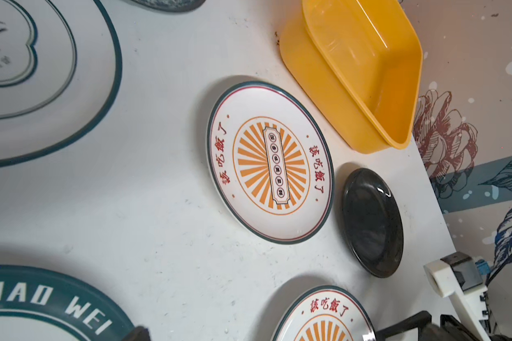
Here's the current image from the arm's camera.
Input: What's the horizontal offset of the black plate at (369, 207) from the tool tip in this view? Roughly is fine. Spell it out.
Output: right thirteen centimetres
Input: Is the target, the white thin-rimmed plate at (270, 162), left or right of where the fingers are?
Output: left
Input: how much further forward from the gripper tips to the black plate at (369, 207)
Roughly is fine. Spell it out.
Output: thirty centimetres
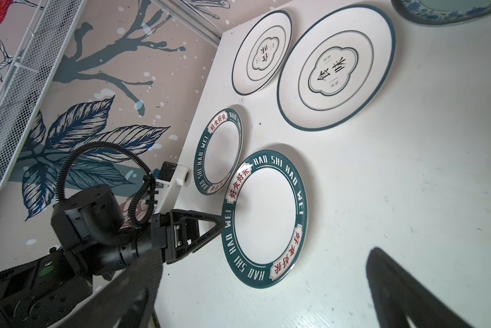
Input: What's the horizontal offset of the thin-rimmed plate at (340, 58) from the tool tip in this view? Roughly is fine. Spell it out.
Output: right eleven centimetres
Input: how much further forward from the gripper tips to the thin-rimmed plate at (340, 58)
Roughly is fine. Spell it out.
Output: twenty-five centimetres
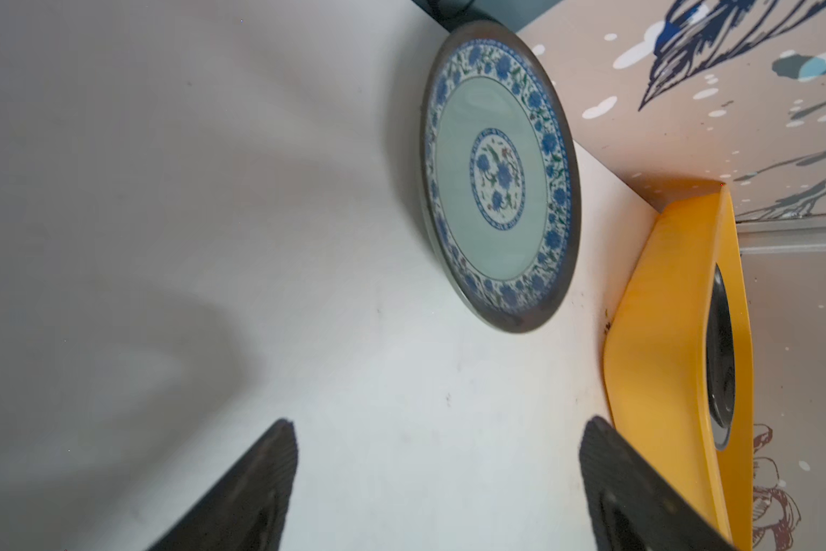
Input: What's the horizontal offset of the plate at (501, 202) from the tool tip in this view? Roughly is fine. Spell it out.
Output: right four centimetres
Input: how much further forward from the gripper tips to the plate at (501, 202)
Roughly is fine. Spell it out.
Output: thirteen centimetres
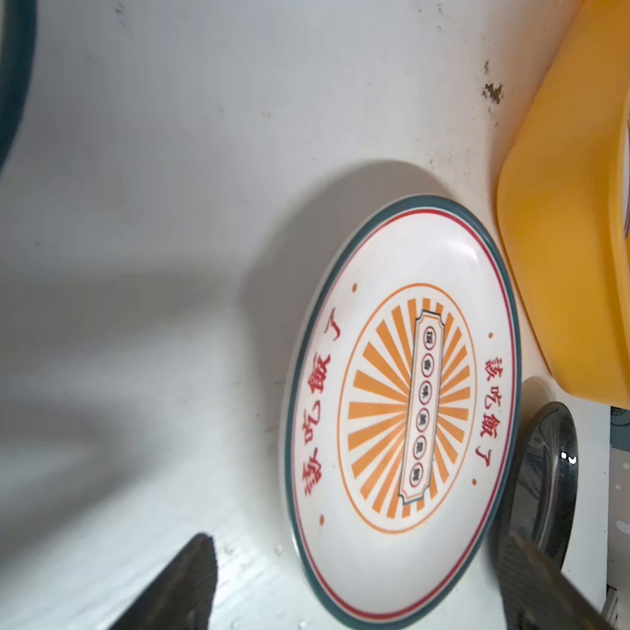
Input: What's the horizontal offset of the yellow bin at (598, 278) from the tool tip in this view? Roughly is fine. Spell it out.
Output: right fourteen centimetres
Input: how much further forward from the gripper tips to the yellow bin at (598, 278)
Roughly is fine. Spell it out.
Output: fourteen centimetres
